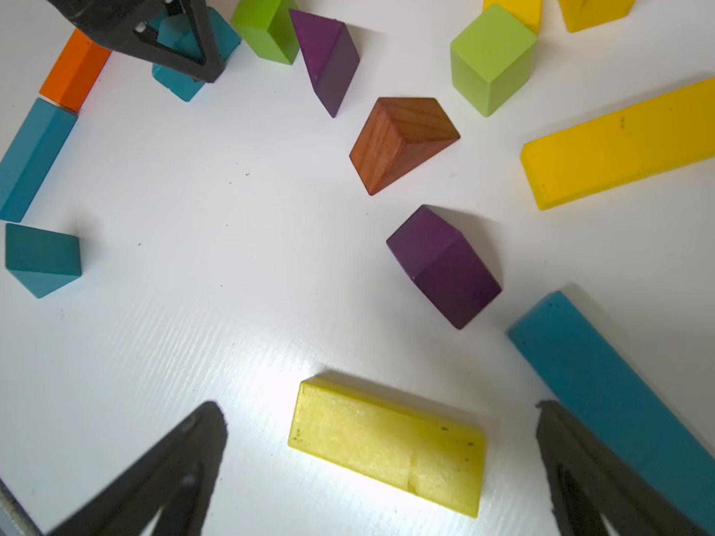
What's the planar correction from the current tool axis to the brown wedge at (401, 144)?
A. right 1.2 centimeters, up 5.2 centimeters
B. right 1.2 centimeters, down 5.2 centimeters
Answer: A.
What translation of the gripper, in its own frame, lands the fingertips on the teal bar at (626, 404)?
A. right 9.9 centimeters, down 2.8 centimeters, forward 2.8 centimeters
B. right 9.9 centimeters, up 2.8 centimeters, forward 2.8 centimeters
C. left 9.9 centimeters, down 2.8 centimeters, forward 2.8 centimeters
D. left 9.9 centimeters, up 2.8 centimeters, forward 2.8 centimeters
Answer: A.
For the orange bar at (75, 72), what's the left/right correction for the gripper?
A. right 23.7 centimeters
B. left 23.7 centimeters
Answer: B.
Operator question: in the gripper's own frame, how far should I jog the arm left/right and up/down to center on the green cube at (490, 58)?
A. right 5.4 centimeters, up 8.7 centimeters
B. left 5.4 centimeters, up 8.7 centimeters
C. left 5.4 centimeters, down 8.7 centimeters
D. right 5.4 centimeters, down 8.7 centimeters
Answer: A.
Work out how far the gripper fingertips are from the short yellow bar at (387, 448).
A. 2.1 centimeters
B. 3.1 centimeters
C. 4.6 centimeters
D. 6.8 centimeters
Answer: D.
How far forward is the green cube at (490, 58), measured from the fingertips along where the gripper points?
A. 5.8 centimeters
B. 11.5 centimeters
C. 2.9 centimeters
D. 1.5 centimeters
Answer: B.
